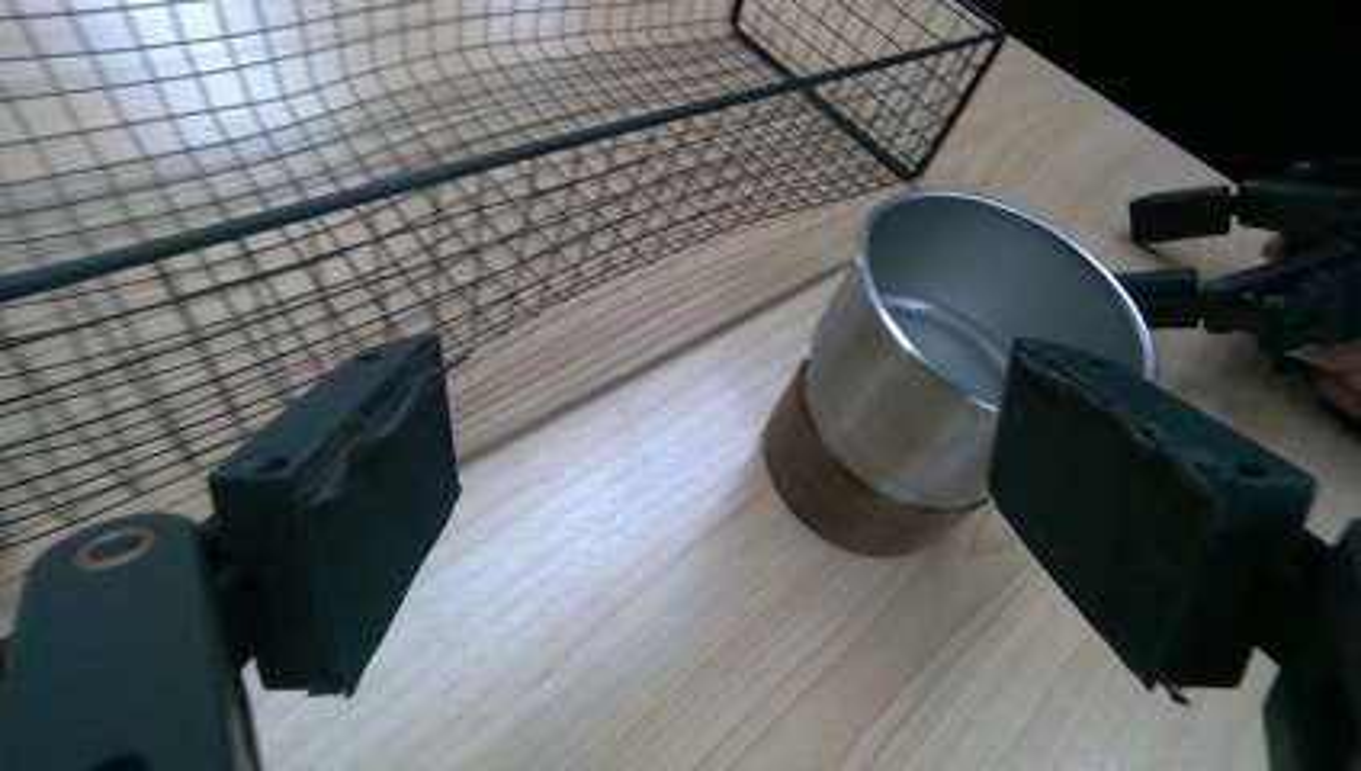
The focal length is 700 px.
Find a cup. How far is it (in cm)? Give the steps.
Position in the image: (970, 281)
Edges: (770, 476), (1078, 244)
Span in pixels = √((1078 − 770)² + (476 − 244)²) = 386 px
True span ≈ 11.0 cm
Depth = focal length × true span / span in pixels = 700 × 11.0 / 386 = 19.9 cm
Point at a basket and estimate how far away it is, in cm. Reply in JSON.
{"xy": [312, 178], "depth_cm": 25.7}
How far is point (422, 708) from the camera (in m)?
0.168
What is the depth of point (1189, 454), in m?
0.070
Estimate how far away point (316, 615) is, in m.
0.069
